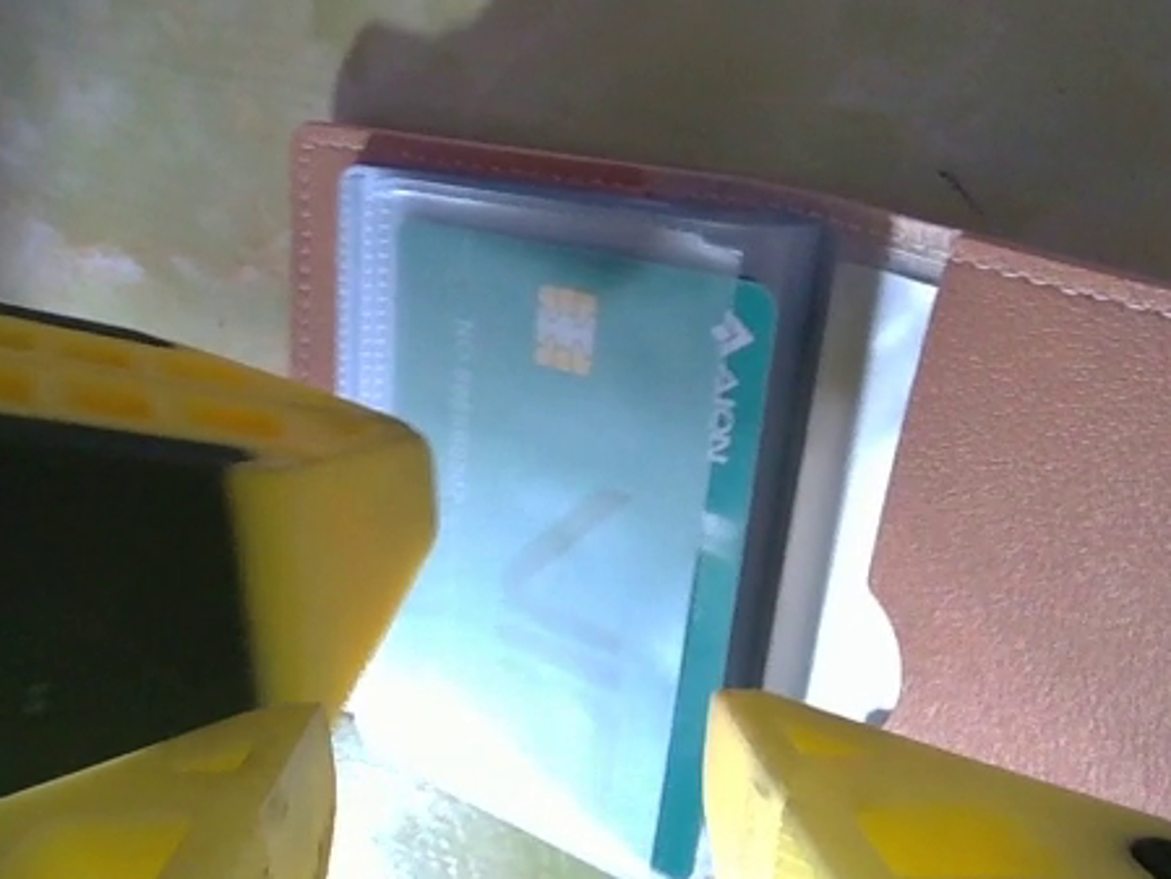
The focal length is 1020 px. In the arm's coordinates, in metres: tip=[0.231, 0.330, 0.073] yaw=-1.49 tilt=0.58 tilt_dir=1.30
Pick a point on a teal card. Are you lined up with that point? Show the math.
Teal card: at (572, 530)
Where the gripper would land: (700, 557)
Offset right in the picture ≈ -0.019 m
Offset up in the picture ≈ 0.000 m
Picture right, in the arm's axes = (cos(yaw), sin(yaw)) = (cos(-1.49), sin(-1.49)) = (0.081, -0.997)
Picture up, in the arm's axes = (-sin(yaw), cos(yaw)) = (0.997, 0.081)
Move = offset right × picture right + offset up × picture up = -0.019 × (0.081, -0.997) + 0.000 × (0.997, 0.081) = (-0.002, 0.019) m
Goal = tip + move = (0.231, 0.330) + (-0.002, 0.019) = (0.229, 0.349) m
Length of the move = √((-0.002)² + 0.019²) = 0.019 m
Lined up (within 0.02 m)? 0.019 < 0.02, so yes
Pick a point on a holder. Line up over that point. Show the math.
Holder: at (1120, 504)
Where the gripper would land: (700, 557)
Offset right in the picture ≈ 0.045 m
Offset up in the picture ≈ 0.009 m
Picture right, in the arm's axes = (cos(yaw), sin(yaw)) = (cos(-1.49), sin(-1.49)) = (0.081, -0.997)
Picture up, in the arm's axes = (-sin(yaw), cos(yaw)) = (0.997, 0.081)
Move = offset right × picture right + offset up × picture up = 0.045 × (0.081, -0.997) + 0.009 × (0.997, 0.081) = (0.013, -0.044) m
Goal = tip + move = (0.231, 0.330) + (0.013, -0.044) = (0.244, 0.286) m
Length of the move = √(0.013² + (-0.044)²) = 0.046 m
Lined up before the move (within 0.02 m)? 0.046 ≥ 0.02, so no
